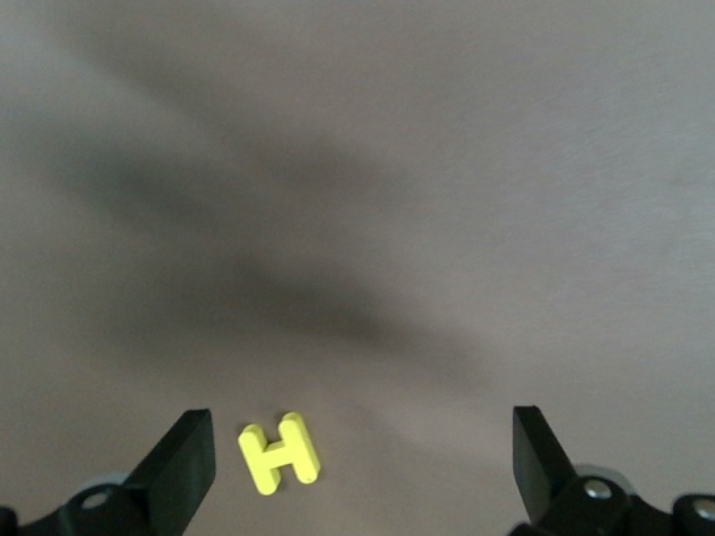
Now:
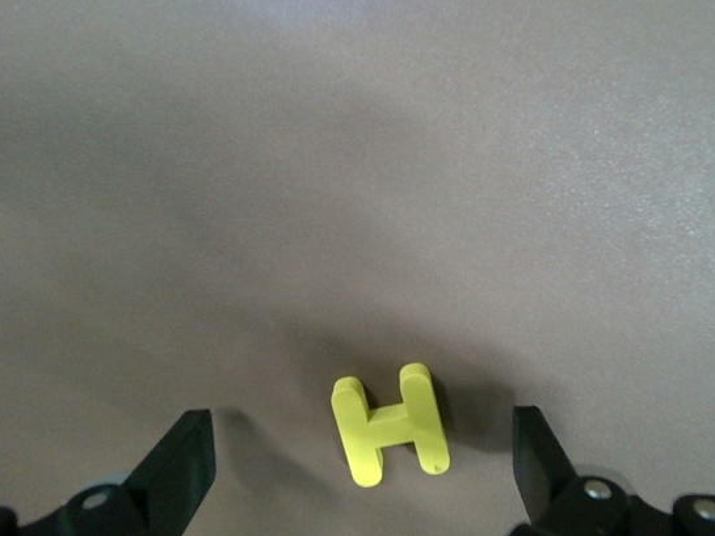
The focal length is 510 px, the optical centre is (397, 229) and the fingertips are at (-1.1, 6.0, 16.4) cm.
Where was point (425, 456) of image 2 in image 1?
[301, 472]
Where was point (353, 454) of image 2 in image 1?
[256, 473]
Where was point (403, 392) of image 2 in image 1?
[283, 432]
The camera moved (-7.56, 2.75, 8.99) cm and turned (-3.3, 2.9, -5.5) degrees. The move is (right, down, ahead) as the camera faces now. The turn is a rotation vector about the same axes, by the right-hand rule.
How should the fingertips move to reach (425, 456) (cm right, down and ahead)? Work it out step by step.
In image 1: (301, 472)
Lens distortion: small
Corrected for the turn = (301, 472) rotated by (3.3, -2.9, 5.5) degrees = (255, 428)
Shift in x = 255 - 425 = -170 px
Pixels from centre = 255 - 397 = -142 px
Depth = (focal length * move right - pixels from centre * move ahead) / shift = (510 * (-7.56) - (-142) * 8.99) / (-170) = (-3855.6 - (-1276.58)) / (-170) = -2579.02 / (-170) = 15.2 cm
Right of the camera = (x - centre x) * depth / focal length = (425 - 397) * 15.2 / 510 = 0.8 cm
Down from the camera = (y - centre y) * depth / focal length = (456 - 229) * 15.2 / 510 = 6.8 cm
From the fingertips = (right, down, depth) - fingertips = (0.8, 6.8, 15.2) - (-1.1, 6.0, 16.4) = (1.9, 0.8, -1.2) cm
Would closing now pinch that exact spot? yes
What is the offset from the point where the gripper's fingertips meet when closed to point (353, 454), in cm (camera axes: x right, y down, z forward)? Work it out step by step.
In image 1: (256, 473)
Lens distortion: small
Corrected for the turn = (256, 473) rotated by (3.3, -2.9, 5.5) degrees = (210, 426)
Shift in x = 210 - 353 = -143 px
Pixels from centre = 210 - 397 = -187 px
Depth = (focal length * move right - pixels from centre * move ahead) / shift = (510 * (-7.56) - (-187) * 8.99) / (-143) = (-3855.6 - (-1681.13)) / (-143) = -2174.47 / (-143) = 15.2 cm
Right of the camera = (x - centre x) * depth / focal length = (353 - 397) * 15.2 / 510 = -1.3 cm
Down from the camera = (y - centre y) * depth / focal length = (454 - 229) * 15.2 / 510 = 6.7 cm
From the fingertips = (right, down, depth) - fingertips = (-1.3, 6.7, 15.2) - (-1.1, 6.0, 16.4) = (-0.2, 0.7, -1.2) cm
Would closing now pinch that exact spot? yes
